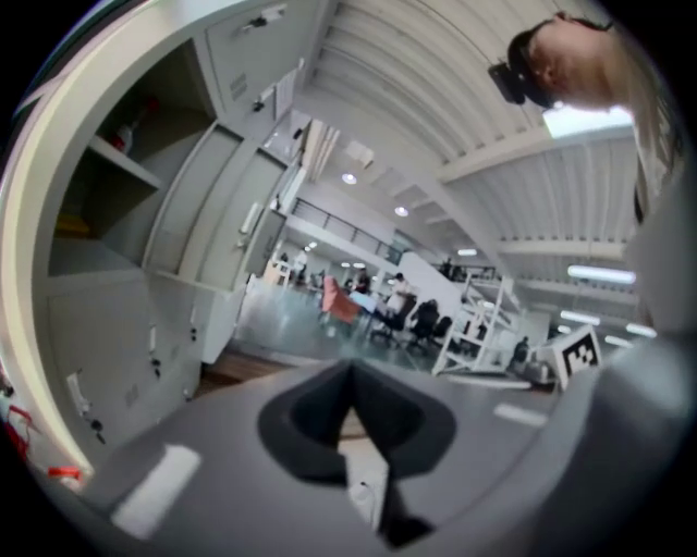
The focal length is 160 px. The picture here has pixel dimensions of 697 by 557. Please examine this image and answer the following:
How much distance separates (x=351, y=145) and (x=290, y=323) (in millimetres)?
4935

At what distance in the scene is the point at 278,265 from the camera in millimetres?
4758

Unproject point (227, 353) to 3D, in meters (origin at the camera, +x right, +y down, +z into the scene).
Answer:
(-1.053, 0.627, 1.118)

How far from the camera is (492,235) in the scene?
239.2 cm

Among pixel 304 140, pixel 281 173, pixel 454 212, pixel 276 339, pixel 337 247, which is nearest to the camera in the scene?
pixel 281 173

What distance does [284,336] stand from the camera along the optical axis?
1.759 m

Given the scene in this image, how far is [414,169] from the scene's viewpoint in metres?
1.623

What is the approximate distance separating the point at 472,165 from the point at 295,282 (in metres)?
4.814

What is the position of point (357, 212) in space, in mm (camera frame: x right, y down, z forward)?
(267, -2775, 6490)

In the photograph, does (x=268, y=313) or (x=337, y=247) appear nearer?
(x=268, y=313)

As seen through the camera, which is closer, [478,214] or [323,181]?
[478,214]

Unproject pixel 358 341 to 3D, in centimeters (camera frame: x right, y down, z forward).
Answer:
(12.8, 105.9, 268.5)

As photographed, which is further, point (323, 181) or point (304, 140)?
point (323, 181)

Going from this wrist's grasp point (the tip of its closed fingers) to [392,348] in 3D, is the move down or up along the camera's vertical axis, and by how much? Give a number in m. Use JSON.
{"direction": "down", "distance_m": 1.275}

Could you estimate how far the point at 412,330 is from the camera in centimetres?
375.6

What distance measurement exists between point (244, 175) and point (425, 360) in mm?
3584

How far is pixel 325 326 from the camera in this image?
2742 mm

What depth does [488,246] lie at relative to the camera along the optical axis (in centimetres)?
238.7

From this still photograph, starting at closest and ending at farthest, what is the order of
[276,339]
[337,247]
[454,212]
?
1. [276,339]
2. [454,212]
3. [337,247]

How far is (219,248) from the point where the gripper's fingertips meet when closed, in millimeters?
441

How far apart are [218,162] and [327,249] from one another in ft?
18.764

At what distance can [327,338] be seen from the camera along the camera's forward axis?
2.234 metres

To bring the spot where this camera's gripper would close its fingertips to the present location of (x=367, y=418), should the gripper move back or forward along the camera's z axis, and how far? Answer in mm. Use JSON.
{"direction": "back", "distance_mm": 31}

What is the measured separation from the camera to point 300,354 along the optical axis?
152.8 centimetres

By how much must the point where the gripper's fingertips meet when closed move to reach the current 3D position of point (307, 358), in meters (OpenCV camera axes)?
(-0.443, 0.739, 1.396)

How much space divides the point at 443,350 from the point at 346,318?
1712 millimetres

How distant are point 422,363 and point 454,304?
3466mm
